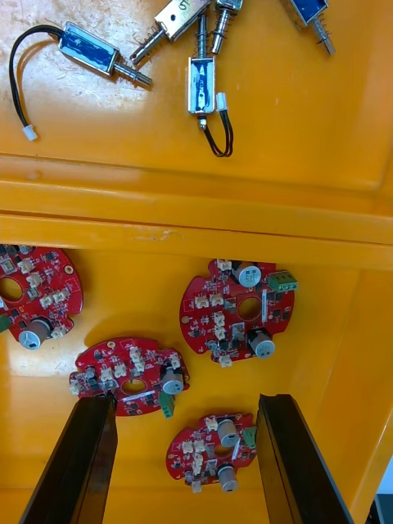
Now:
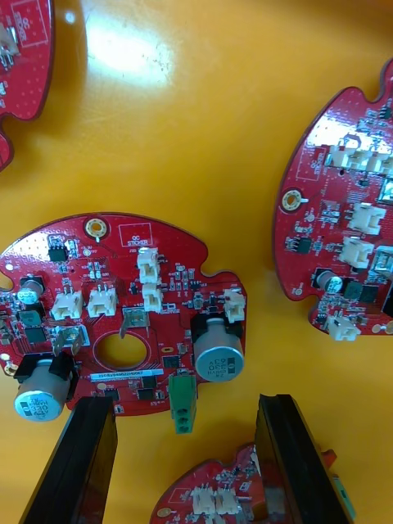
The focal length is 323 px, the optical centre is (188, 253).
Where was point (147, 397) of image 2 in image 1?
[151, 404]
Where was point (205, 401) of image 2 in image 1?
[180, 400]
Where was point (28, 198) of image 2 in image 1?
[80, 333]
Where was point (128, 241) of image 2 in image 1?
[125, 346]
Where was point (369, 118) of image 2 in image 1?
[208, 284]
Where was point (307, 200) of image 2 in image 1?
[192, 317]
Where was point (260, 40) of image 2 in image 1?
[159, 259]
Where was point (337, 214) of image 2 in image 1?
[207, 318]
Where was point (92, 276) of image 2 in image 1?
[113, 361]
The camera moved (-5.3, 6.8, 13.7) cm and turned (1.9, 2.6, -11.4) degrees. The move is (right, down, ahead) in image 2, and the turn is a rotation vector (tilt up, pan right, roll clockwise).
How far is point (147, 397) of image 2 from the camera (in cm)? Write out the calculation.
Same point in image 1: (151, 404)
Lens distortion: small
Corrected for the turn = (151, 404) rotated by (-1.9, -2.6, 11.4) degrees = (104, 406)
Parallax in x = 104 - 147 = -43 px
Pixels from centre = 104 - 188 = -84 px
Depth = (focal length × move right - pixels from centre × move ahead) / parallax = (323 × (-5.3) - (-84) × 13.7) / (-43) = (-1711.9 - (-1150.8)) / (-43) = -561.1 / (-43) = 13.0 cm
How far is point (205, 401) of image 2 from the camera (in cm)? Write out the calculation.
Same point in image 1: (180, 400)
Lens distortion: small
Corrected for the turn = (180, 400) rotated by (-1.9, -2.6, 11.4) degrees = (135, 408)
Parallax in x = 135 - 205 = -70 px
Pixels from centre = 135 - 188 = -53 px
Depth = (focal length × move right - pixels from centre × move ahead) / parallax = (323 × (-5.3) - (-53) × 13.7) / (-70) = (-1711.9 - (-726.1)) / (-70) = -985.8 / (-70) = 14.1 cm
